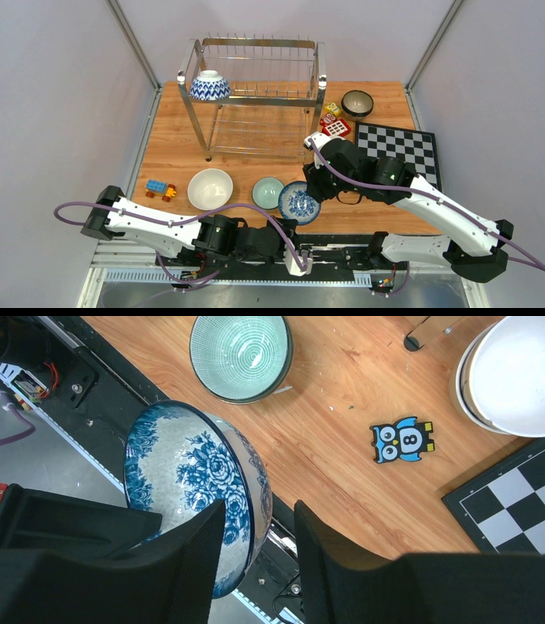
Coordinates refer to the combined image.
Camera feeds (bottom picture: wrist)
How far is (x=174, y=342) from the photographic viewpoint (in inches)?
14.92

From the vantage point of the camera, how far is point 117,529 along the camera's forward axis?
0.605 ft

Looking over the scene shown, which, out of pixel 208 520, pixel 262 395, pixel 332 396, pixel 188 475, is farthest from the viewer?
pixel 332 396

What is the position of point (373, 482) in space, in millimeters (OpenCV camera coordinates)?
(137, 19, 366)

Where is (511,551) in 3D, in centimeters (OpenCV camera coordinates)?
(29.3, 10.1, 33.2)

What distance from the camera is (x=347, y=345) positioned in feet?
1.131

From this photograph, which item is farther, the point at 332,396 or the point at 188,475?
the point at 332,396

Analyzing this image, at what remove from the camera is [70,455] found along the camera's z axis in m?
0.429

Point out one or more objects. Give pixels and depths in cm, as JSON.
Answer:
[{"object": "bowl", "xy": [186, 464], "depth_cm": 19.9}, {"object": "owl block", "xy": [402, 440], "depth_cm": 33.5}]

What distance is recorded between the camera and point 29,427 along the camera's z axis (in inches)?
17.04

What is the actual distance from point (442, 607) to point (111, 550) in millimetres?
198

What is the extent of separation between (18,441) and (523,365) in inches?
26.97

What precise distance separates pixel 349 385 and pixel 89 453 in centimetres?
39.5

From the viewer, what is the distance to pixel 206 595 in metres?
0.095

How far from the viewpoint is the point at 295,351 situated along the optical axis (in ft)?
1.169

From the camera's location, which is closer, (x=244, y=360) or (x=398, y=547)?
(x=244, y=360)

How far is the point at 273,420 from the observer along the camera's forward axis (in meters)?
0.374

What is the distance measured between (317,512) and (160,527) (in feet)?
0.771
